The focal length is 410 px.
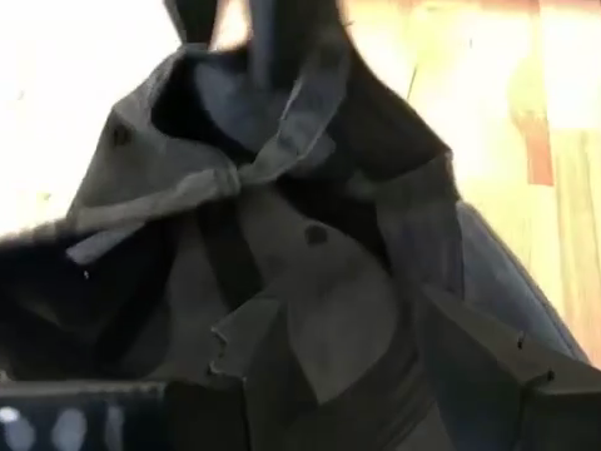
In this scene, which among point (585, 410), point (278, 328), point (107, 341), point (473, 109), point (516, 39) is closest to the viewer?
point (585, 410)

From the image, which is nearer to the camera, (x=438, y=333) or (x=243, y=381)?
(x=243, y=381)

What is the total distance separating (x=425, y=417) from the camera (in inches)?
5.34

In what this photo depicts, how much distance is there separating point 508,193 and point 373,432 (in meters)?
0.14

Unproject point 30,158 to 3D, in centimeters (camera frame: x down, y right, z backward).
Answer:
(-4.2, -17.0, -26.3)

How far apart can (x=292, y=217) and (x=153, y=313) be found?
7.0cm

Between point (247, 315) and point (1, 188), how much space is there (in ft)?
0.78

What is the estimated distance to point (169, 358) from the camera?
157 millimetres

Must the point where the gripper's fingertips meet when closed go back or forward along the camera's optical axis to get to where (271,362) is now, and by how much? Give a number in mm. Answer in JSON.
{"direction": "back", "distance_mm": 28}

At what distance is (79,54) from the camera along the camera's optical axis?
0.34 metres

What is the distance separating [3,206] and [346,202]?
0.665ft

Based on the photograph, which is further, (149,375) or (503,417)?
(149,375)

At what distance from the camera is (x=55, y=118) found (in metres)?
0.29

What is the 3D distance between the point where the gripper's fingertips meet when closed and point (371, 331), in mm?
53

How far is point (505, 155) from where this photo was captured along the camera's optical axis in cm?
22.1

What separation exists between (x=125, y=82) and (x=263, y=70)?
221 mm

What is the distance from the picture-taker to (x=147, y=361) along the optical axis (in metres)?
0.16

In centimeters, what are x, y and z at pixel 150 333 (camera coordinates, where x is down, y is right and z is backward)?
(4.4, -6.0, -16.6)

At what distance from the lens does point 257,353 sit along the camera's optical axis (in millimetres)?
69

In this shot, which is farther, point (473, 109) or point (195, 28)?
point (473, 109)

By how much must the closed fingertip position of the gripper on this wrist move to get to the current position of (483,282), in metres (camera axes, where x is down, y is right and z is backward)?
(-0.002, 0.043, -0.017)

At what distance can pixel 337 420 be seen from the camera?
0.14 m

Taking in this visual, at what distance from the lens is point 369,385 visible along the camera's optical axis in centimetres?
14.7

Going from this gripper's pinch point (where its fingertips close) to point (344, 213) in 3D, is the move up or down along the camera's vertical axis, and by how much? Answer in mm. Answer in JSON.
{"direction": "up", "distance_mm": 25}

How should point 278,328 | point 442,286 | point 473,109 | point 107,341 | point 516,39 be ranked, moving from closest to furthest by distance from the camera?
1. point 278,328
2. point 442,286
3. point 107,341
4. point 473,109
5. point 516,39

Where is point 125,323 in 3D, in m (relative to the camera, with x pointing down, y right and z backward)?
(0.040, -0.070, -0.165)

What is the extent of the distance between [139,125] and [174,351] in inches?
3.55
